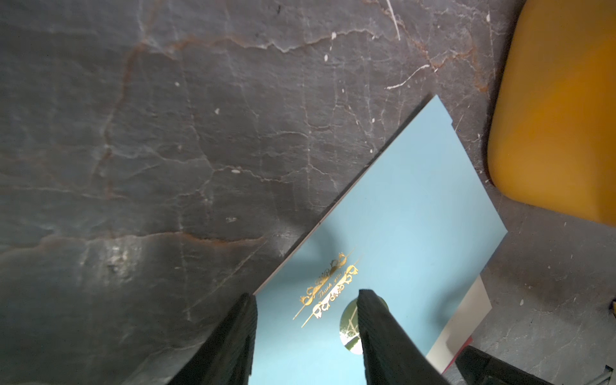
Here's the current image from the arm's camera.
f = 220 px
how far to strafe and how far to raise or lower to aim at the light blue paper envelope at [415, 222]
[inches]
2.7 inches right, 0.3 inches up
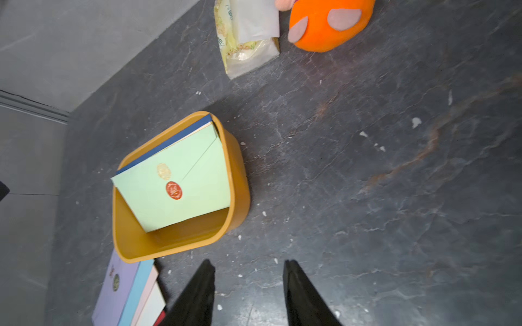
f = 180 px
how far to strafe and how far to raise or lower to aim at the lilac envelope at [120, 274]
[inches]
11.0 inches left, 11.2 inches down
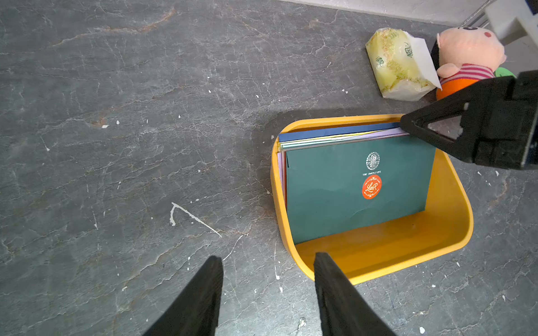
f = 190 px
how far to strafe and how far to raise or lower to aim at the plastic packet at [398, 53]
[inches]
9.5 inches right, 3.9 inches up
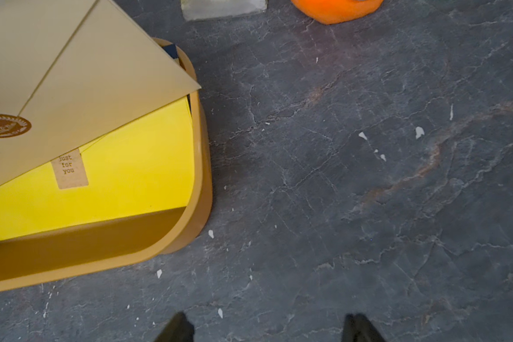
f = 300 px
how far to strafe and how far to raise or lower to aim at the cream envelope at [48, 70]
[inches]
4.7 inches left, 2.2 inches up
